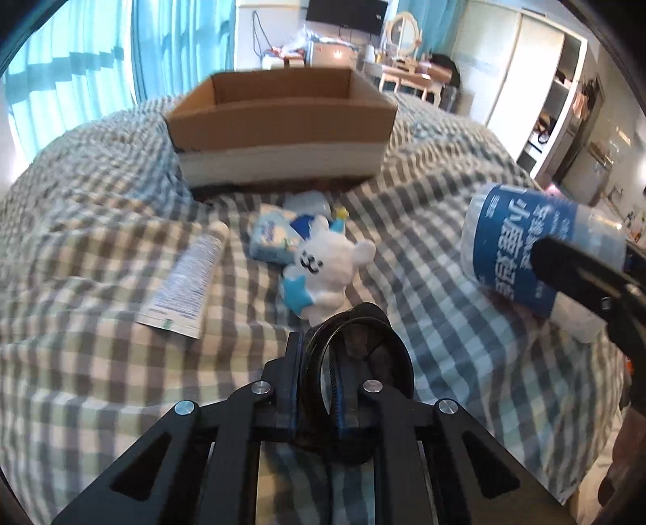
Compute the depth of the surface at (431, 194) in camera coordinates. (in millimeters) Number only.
230

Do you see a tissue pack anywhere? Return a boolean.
true

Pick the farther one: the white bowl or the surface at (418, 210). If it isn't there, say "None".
None

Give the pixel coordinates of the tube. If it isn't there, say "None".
(186, 279)

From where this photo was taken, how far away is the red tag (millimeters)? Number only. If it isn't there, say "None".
None

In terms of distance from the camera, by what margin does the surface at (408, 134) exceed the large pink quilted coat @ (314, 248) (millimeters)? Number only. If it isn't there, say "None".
None

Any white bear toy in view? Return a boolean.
true

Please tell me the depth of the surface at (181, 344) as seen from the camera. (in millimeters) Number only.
107

